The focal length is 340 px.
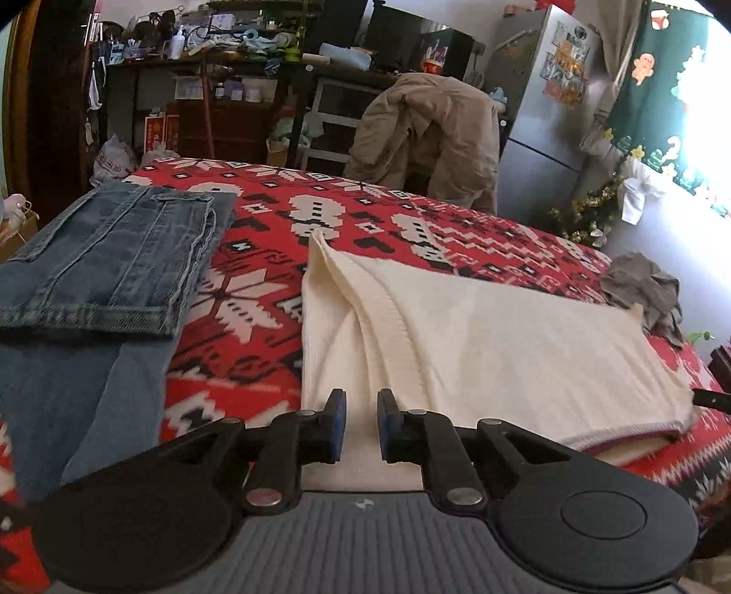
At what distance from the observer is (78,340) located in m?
0.141

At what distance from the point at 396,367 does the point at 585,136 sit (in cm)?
172.3

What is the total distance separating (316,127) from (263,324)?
1692mm

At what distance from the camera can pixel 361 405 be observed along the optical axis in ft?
0.573

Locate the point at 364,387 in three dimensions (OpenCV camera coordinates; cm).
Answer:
(-0.1, 3.8, 18.4)

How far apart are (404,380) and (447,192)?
3.349 ft

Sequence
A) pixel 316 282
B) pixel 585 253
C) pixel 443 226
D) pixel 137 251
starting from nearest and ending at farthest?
pixel 137 251 < pixel 316 282 < pixel 443 226 < pixel 585 253

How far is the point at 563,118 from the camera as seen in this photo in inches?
50.39

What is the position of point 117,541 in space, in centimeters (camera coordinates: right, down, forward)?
(-4.3, 3.8, 3.7)

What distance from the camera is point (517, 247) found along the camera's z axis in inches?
18.94

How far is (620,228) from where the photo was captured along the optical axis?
4.109 feet

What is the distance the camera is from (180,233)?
22.6cm

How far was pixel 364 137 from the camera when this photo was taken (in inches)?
39.84

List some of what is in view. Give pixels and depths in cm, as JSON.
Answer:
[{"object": "blanket", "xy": [274, 283], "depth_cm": 25.5}]

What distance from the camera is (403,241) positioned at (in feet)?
1.242

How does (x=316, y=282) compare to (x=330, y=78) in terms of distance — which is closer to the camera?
(x=316, y=282)

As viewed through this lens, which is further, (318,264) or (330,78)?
(330,78)

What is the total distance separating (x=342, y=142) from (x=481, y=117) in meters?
0.981
